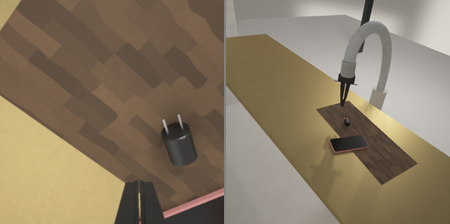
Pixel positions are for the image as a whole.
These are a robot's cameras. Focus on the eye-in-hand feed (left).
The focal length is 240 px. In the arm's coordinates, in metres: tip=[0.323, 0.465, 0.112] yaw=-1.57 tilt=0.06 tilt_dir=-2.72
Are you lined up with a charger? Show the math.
Charger: at (179, 143)
Spot straight below the gripper: (134, 115)
Offset right in the image ≈ 0.035 m
Offset up in the image ≈ -0.013 m
Image right, in the arm's axes = (cos(yaw), sin(yaw)) = (cos(-1.57), sin(-1.57)) = (0.001, -1.000)
Image up, in the arm's axes = (-sin(yaw), cos(yaw)) = (1.000, 0.001)
Move = offset right · image right + offset up · image up = 0.035 · (0.001, -1.000) + (-0.013) · (1.000, 0.001) = (-0.013, -0.035) m
Goal = tip + move = (0.323, 0.465) + (-0.013, -0.035) = (0.310, 0.430) m
Distance to move = √((-0.013)² + (-0.035)²) = 0.037 m
Lined up (within 0.02 m)? 0.037 ≥ 0.02, so no
